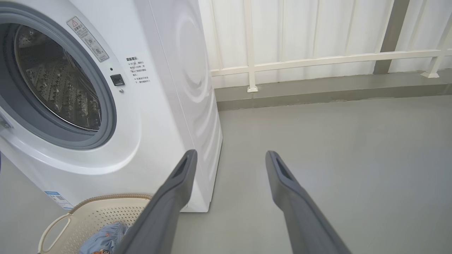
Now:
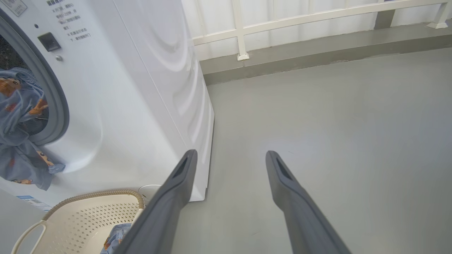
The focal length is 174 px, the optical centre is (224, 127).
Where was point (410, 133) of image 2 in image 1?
[394, 172]
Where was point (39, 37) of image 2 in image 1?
[110, 76]
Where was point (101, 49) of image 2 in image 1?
[155, 90]
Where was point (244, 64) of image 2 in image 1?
[253, 96]
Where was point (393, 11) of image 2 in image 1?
[390, 60]
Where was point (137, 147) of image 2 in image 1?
[162, 160]
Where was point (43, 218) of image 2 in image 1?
[70, 212]
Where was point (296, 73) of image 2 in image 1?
[299, 108]
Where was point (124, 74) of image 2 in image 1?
[166, 107]
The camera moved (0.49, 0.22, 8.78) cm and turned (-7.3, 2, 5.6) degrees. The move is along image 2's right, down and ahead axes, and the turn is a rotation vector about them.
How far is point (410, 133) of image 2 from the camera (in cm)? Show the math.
Match in image 1: (394, 172)
Lens distortion: too large to triangulate
Depth ≈ 44.5 cm
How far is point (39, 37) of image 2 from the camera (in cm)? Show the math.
Match in image 1: (110, 76)
Lens distortion: too large to triangulate
Depth ≈ 20.4 cm
